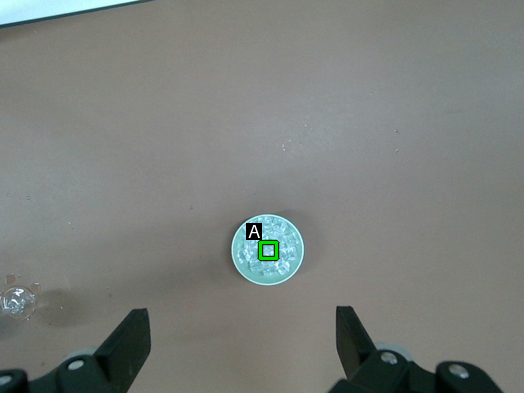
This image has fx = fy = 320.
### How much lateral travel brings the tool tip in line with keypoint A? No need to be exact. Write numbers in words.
Right by twenty-five millimetres

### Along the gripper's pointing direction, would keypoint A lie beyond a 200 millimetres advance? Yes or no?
Yes

